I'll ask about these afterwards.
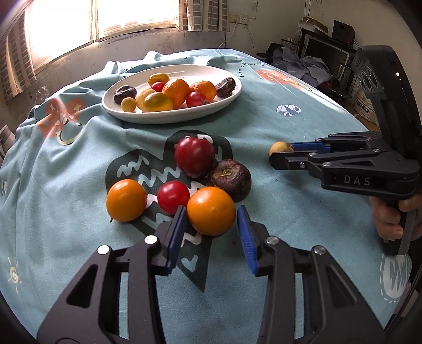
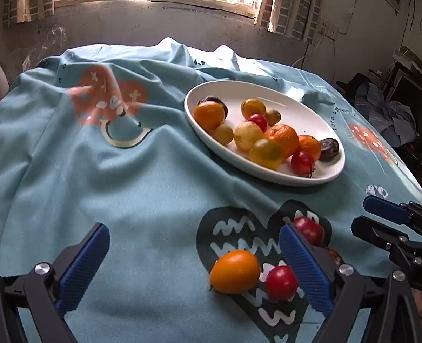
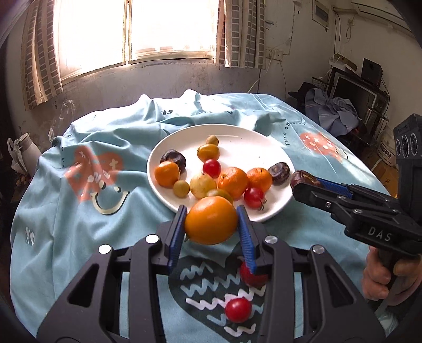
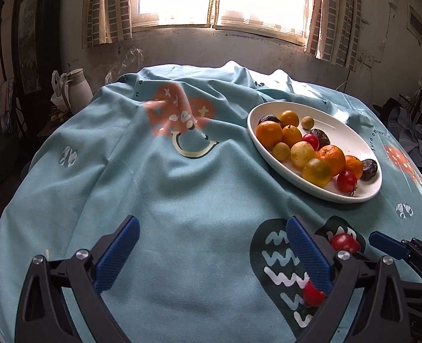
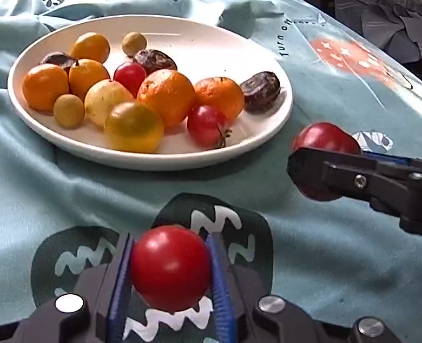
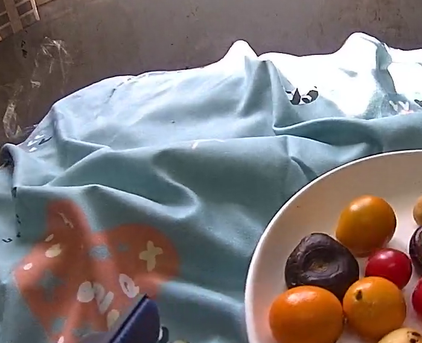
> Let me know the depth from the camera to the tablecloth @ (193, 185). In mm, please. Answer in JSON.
{"answer_mm": 284}
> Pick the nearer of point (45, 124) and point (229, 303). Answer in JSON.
{"answer": "point (229, 303)"}
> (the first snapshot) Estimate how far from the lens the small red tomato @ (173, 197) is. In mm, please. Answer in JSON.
{"answer_mm": 125}
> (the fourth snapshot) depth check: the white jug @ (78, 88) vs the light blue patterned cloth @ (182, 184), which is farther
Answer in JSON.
{"answer": "white jug"}
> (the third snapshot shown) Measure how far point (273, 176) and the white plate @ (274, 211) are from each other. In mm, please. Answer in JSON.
{"answer_mm": 79}
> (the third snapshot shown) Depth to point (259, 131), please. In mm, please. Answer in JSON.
{"answer_mm": 386}
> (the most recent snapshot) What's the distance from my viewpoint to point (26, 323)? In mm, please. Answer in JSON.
{"answer_mm": 215}
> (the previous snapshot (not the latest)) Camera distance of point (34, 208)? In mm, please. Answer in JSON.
{"answer_mm": 188}
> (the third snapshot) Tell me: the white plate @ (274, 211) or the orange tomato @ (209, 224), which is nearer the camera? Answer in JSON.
{"answer": "orange tomato"}
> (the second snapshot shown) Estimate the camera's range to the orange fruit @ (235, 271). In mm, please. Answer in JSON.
{"answer_mm": 142}
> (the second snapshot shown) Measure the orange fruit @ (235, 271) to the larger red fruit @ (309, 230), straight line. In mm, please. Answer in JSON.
{"answer_mm": 82}
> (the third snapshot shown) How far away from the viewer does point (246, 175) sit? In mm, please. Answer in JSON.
{"answer_mm": 233}
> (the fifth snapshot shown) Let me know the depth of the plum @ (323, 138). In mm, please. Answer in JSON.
{"answer_mm": 156}
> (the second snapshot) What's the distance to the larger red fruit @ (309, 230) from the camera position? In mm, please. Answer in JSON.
{"answer_mm": 176}
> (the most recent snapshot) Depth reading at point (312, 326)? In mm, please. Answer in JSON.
{"answer_mm": 168}
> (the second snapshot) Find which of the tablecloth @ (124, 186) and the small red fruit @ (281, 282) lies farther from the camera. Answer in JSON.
{"answer": "tablecloth"}
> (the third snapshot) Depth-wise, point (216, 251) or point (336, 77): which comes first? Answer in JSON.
{"answer": "point (216, 251)"}
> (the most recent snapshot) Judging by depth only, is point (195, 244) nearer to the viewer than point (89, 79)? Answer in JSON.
{"answer": true}
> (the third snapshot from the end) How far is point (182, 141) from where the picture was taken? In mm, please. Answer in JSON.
{"answer_mm": 262}
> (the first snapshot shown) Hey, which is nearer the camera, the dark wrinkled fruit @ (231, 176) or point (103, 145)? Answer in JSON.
{"answer": "dark wrinkled fruit @ (231, 176)"}
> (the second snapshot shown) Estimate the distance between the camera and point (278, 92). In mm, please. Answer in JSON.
{"answer_mm": 394}
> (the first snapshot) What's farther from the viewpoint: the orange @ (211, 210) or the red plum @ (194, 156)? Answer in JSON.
{"answer": "red plum"}
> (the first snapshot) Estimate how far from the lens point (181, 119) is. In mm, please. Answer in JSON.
{"answer_mm": 197}
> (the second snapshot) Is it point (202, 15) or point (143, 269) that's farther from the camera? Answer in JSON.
{"answer": "point (202, 15)"}
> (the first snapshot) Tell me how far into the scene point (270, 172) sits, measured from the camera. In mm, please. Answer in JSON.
{"answer_mm": 172}
